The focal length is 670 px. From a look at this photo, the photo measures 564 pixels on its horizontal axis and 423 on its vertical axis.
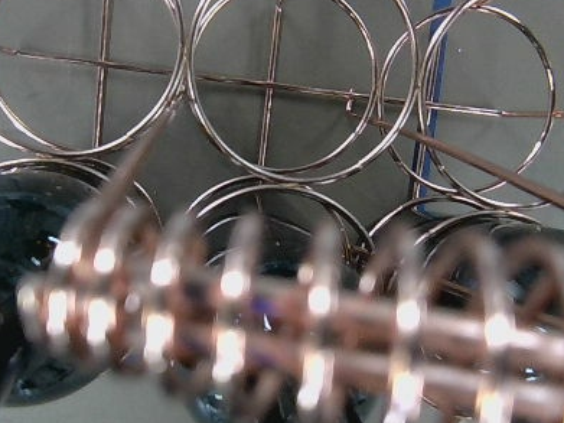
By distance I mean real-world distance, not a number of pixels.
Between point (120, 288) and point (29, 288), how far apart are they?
0.150 ft

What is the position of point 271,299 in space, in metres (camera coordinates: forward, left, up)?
(0.113, 0.002, -0.015)

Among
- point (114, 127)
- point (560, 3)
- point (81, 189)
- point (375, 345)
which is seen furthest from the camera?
point (560, 3)

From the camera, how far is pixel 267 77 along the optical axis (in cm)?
36.0

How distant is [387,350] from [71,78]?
0.28m

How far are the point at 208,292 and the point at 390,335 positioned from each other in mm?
32

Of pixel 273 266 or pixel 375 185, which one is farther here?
pixel 375 185

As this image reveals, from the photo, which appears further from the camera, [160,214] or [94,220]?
[160,214]

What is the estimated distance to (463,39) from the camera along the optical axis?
1.224ft

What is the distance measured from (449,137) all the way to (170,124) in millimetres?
153

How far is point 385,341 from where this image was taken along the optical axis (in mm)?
112

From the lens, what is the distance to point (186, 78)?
11.53 inches

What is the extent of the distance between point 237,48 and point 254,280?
260mm

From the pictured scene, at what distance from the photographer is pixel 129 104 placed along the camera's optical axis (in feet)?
1.16

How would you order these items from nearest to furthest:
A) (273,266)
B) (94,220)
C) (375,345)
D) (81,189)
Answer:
(375,345) < (94,220) < (81,189) < (273,266)

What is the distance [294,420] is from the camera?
0.15 m

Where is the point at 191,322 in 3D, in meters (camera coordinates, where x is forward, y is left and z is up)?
(0.116, 0.016, -0.019)

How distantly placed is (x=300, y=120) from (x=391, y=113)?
50 millimetres

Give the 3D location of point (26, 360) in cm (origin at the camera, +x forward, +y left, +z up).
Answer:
(14.9, 5.8, -3.4)

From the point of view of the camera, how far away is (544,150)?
385 millimetres

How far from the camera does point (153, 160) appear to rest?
357 millimetres

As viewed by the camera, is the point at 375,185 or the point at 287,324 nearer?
the point at 287,324

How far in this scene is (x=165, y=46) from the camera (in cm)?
35.1
